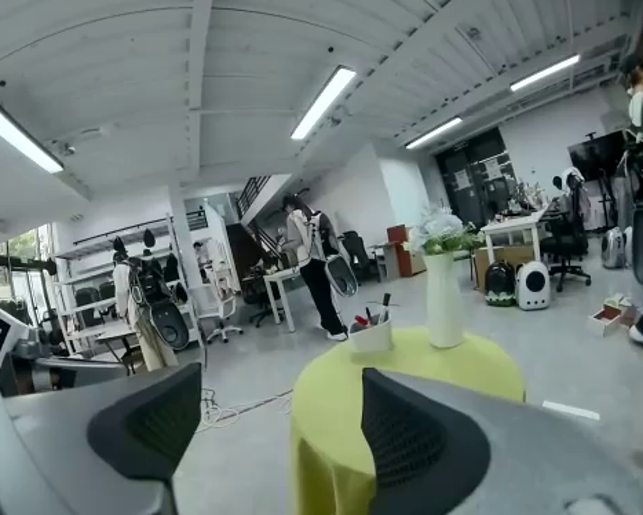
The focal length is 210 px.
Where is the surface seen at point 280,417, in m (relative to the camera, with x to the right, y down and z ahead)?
(-0.218, 0.992, 1.067)

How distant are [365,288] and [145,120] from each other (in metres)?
4.128

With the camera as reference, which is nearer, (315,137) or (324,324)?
(324,324)

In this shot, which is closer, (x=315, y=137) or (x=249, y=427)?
(x=249, y=427)

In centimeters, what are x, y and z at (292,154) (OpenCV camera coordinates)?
(-50.5, -199.2, 381.7)

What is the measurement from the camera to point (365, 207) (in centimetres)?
442.8

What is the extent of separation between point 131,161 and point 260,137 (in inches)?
77.70

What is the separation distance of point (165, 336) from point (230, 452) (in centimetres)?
119.5

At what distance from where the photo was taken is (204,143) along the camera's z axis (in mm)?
2514

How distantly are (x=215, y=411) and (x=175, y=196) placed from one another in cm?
317.3

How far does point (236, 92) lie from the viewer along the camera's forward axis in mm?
1840

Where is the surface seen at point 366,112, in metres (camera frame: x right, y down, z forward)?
(0.788, -2.280, 3.002)

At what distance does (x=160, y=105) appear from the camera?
60.38 inches

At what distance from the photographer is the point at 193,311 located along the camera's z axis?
243.9 cm

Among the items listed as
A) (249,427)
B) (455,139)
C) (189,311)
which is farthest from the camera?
(455,139)

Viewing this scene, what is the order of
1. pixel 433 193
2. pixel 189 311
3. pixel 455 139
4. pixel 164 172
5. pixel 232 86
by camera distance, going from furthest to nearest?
pixel 433 193 > pixel 455 139 > pixel 164 172 > pixel 189 311 > pixel 232 86

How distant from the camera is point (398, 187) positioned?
4103 millimetres

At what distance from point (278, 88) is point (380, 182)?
2581 millimetres

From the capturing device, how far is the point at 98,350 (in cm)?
191.2

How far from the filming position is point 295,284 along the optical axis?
425.5 cm

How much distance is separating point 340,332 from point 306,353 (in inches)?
18.47

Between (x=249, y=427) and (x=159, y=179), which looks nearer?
(x=249, y=427)

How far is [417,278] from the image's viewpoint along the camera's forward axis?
11.775 ft
